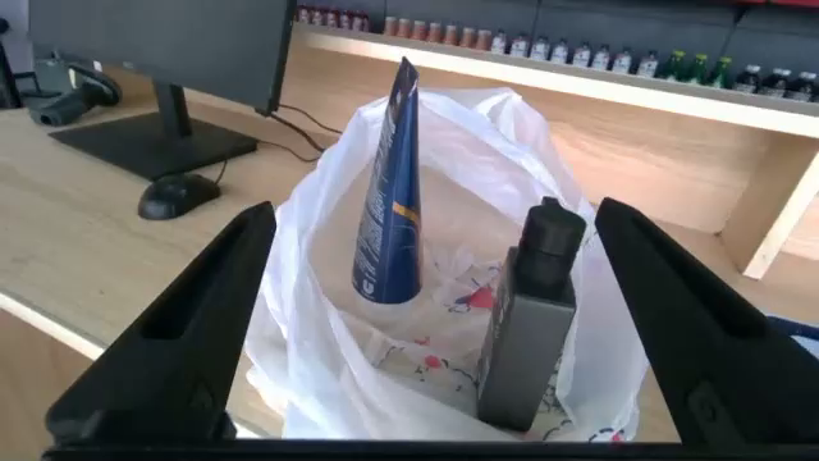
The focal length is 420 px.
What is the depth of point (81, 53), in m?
0.596
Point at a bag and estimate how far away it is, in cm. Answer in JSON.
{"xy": [334, 378], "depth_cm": 19.0}
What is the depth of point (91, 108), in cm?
69.3
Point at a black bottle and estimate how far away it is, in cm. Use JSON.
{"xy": [535, 306], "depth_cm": 19.9}
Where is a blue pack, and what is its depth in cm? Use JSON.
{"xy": [388, 242], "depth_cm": 27.1}
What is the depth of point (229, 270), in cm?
9.0
